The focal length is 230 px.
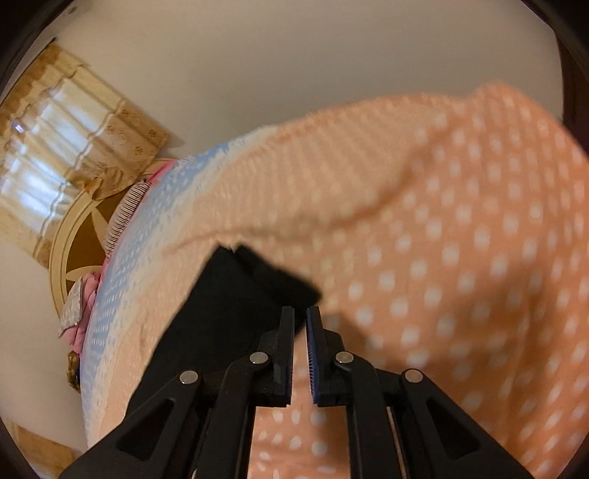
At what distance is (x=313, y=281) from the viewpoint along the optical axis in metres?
0.179

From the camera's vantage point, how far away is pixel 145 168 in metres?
1.400

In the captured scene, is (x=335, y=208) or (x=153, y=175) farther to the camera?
(x=153, y=175)

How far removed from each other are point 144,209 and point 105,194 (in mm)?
744

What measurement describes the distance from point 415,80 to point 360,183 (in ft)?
3.440

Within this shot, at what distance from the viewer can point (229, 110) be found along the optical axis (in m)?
1.471

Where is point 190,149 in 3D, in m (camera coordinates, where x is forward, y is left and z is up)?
(1.674, 0.912, 0.907)

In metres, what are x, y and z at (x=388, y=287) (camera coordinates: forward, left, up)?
(0.140, -0.061, -0.022)

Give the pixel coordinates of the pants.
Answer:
(236, 310)

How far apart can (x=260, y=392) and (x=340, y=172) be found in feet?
0.727

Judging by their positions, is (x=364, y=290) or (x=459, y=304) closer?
(x=459, y=304)

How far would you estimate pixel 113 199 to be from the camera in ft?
4.237

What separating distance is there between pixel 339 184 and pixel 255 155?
284 millimetres

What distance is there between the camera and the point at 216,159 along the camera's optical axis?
610 millimetres

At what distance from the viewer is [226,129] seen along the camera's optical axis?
171.8 centimetres

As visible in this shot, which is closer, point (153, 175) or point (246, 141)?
point (246, 141)

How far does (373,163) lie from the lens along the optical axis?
0.681ft

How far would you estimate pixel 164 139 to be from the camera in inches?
56.77
